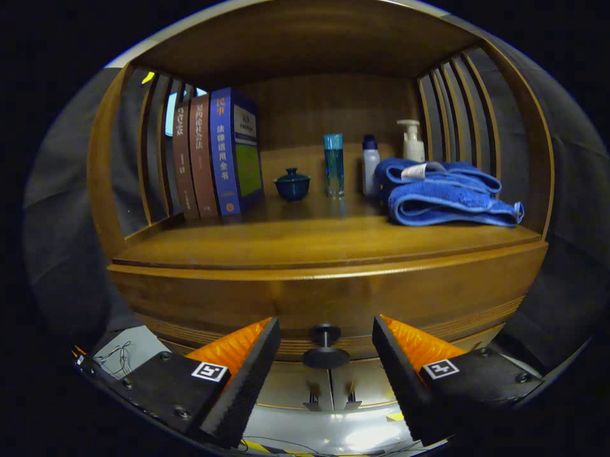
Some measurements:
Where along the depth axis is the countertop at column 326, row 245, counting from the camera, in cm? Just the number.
18.4
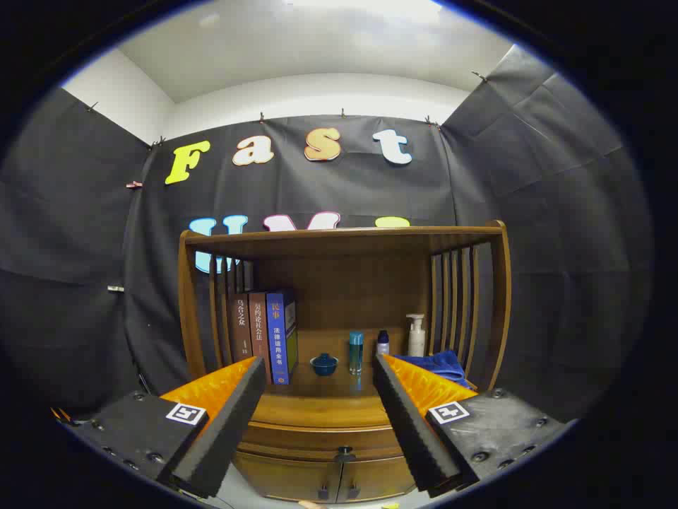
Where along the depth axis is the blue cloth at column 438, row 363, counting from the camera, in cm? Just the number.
42.3
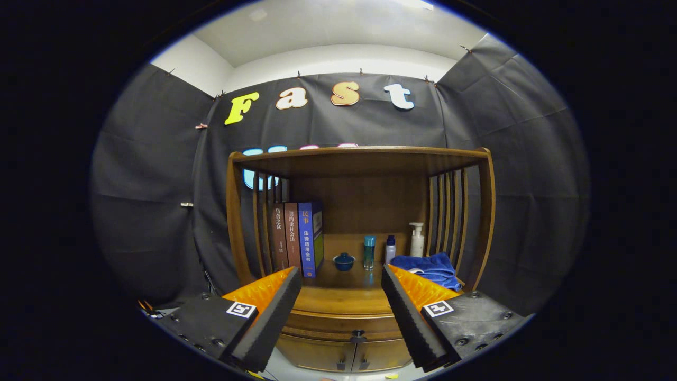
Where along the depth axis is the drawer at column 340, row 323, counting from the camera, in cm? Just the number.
27.9
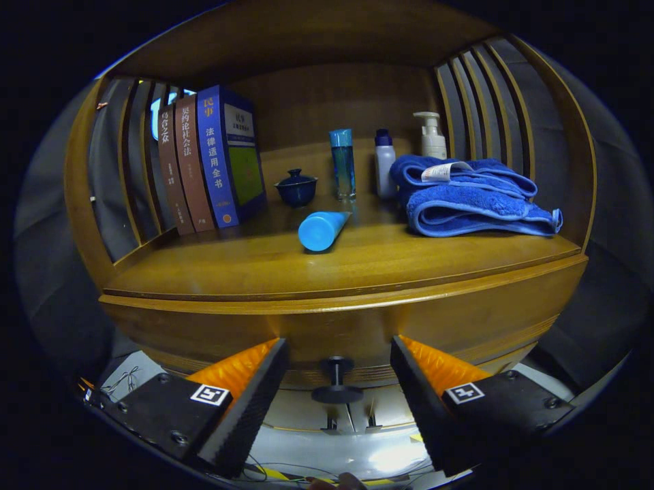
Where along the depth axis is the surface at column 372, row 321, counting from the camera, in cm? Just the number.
12.2
